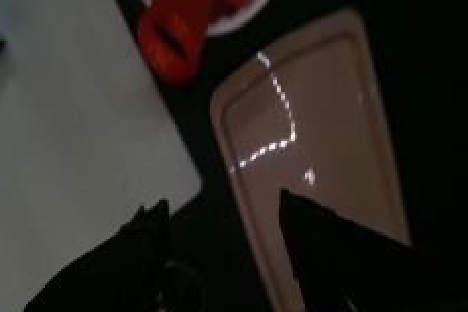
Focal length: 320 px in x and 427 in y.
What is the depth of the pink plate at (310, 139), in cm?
28.2
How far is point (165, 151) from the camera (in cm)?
27.5
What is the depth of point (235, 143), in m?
0.277
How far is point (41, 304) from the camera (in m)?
0.074
